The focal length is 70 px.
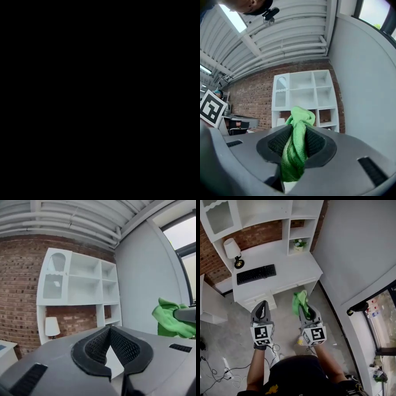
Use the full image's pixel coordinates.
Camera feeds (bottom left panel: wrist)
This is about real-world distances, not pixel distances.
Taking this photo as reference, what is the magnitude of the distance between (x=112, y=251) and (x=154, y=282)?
128.7cm

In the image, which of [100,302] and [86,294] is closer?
[100,302]

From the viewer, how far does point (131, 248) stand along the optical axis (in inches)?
40.70

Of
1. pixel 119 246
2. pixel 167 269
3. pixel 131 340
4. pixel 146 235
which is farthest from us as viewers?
pixel 119 246

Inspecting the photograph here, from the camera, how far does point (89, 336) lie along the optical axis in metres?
0.081

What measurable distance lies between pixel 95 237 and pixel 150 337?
162.5 centimetres

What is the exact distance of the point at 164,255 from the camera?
1.834 ft

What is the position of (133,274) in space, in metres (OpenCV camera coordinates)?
(0.635, -0.427, 1.050)

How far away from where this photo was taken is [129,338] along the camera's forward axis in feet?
0.212

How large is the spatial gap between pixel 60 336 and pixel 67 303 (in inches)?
20.99

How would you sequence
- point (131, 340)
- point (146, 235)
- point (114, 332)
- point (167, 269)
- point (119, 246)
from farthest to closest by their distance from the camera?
point (119, 246), point (146, 235), point (167, 269), point (114, 332), point (131, 340)

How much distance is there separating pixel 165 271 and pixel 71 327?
1.512 meters

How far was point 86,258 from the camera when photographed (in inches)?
33.27

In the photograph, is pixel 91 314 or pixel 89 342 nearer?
pixel 89 342

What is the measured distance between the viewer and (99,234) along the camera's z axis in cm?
97.8

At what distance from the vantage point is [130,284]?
1.131 meters

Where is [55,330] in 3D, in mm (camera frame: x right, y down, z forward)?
(-428, 319, 593)

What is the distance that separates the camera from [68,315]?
2.902 ft

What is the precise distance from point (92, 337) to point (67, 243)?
148.4 cm

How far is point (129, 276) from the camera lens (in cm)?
112.8

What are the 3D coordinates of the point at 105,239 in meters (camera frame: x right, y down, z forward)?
(0.120, -1.182, 1.062)

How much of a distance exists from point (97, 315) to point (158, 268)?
112.1 cm

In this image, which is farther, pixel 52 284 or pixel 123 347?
pixel 52 284
